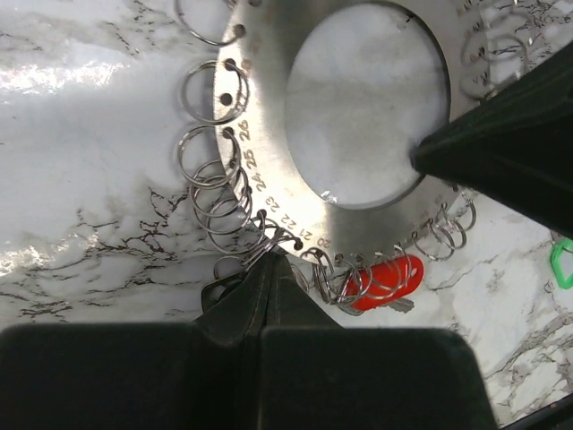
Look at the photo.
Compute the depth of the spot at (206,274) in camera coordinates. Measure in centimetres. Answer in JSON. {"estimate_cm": 14.5}
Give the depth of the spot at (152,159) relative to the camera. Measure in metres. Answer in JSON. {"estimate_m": 0.125}
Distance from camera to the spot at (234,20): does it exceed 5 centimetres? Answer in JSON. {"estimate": true}
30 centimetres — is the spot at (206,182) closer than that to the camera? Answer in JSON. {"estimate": true}
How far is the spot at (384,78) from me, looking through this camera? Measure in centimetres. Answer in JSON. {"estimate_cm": 15.2}
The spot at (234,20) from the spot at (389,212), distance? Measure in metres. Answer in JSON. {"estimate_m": 0.107}
